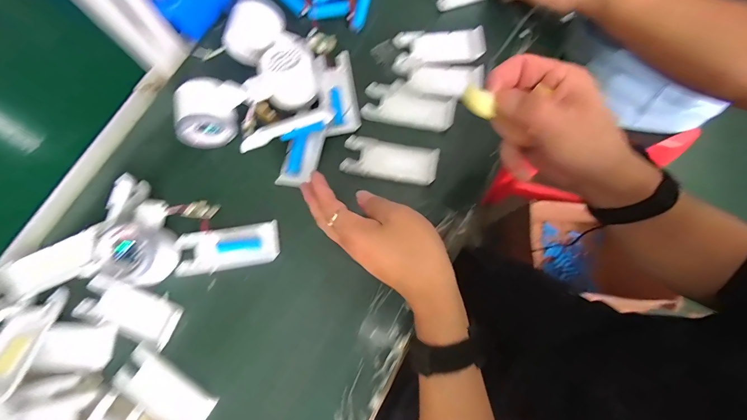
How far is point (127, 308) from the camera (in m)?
0.34
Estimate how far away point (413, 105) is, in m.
0.39
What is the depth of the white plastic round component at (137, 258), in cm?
33.5
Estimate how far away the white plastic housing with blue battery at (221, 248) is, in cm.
36.4
